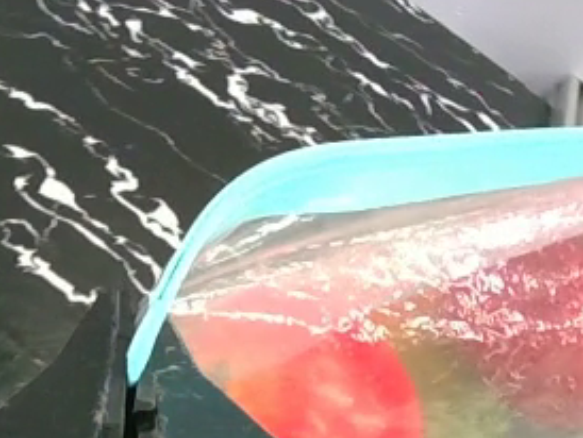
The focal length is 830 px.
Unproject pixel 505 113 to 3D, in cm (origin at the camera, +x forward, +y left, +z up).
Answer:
(72.3, -17.3, 8.7)

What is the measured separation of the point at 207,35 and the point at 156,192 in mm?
158

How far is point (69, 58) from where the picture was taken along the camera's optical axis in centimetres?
47.8

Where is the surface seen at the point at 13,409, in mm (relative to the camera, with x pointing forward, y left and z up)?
(90, 31, -22)

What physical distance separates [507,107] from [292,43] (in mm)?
216

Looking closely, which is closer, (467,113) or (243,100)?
(243,100)

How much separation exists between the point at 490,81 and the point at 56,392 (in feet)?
2.265

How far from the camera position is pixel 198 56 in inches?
21.51

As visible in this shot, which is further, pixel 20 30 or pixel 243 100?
pixel 243 100

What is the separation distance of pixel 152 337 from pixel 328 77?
514 millimetres

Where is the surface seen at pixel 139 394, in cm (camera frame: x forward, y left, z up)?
(9.8, 1.8, -2.1)

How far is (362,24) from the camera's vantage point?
686 mm

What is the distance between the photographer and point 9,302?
0.364m

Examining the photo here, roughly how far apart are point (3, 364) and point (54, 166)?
0.121m

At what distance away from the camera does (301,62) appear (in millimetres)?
606

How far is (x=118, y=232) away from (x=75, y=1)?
0.583ft

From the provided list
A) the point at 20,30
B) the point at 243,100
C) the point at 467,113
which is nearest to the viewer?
the point at 20,30

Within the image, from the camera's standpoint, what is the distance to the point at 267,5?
62.8cm

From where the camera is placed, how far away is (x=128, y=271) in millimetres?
413

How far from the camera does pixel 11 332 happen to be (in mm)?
356

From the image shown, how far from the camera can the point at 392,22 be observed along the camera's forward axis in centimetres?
71.4

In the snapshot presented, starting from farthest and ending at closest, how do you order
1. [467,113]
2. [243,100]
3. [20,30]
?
[467,113]
[243,100]
[20,30]
